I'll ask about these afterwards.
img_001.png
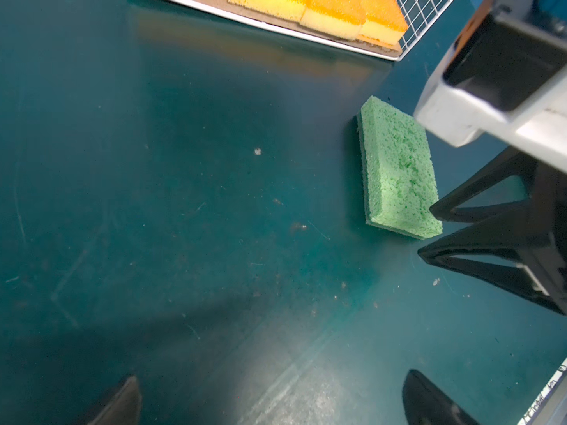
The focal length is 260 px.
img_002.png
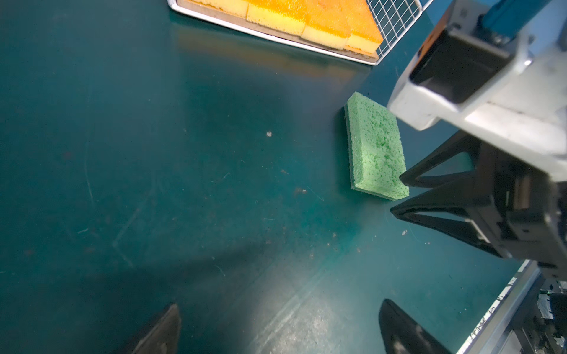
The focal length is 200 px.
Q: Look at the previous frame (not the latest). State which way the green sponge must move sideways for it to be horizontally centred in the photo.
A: left
